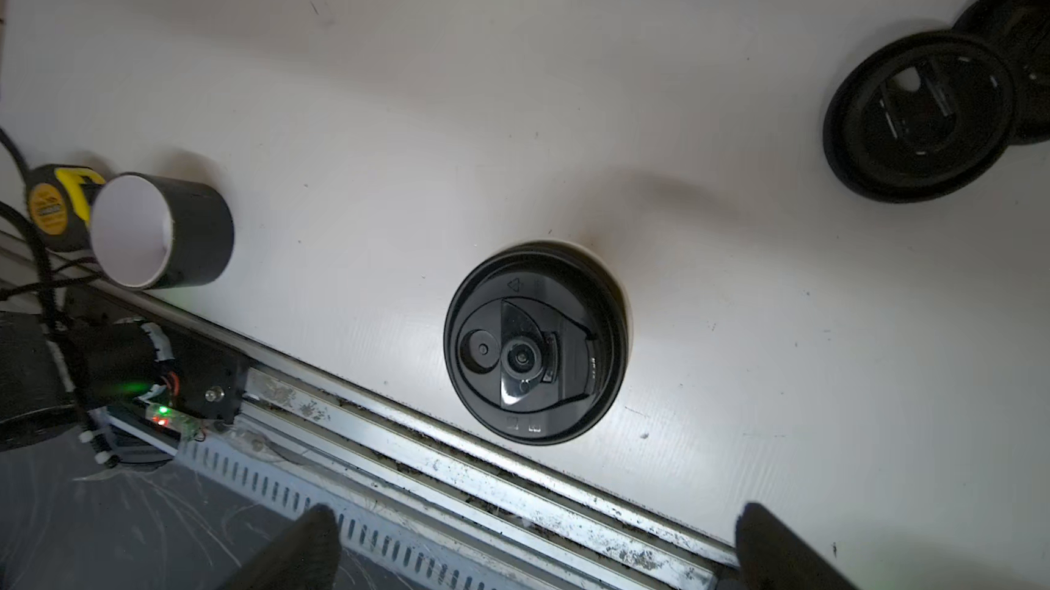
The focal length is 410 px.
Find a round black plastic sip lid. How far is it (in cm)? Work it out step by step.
Location: (533, 339)
Endpoints: (444, 343), (627, 343)
Size in the image = 627 - 444 = 183 px
Physical size: about 8.3 cm
Distance from the camera = focal length * physical size / size in the image = 410 * 8.3 / 183 = 18.6 cm
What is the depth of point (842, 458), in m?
0.276
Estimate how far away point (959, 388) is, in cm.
26.0
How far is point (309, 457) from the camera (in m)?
0.354
